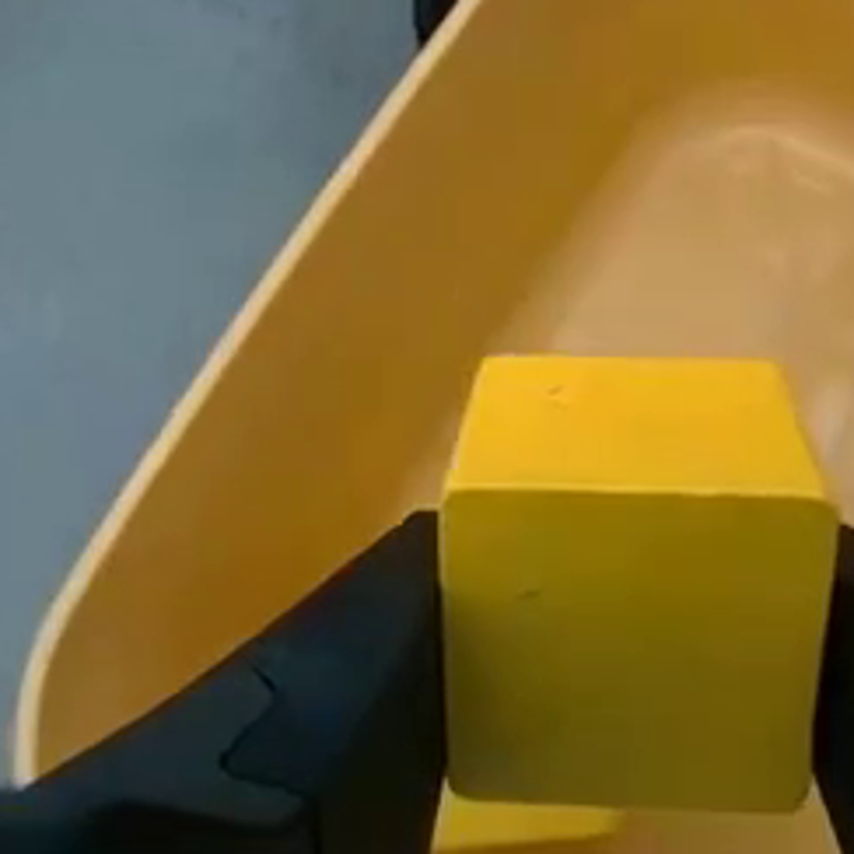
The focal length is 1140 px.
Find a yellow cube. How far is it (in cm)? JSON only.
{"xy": [638, 582], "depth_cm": 8.3}
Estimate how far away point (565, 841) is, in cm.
15.8
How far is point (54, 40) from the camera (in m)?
1.196
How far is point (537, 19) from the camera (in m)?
0.139
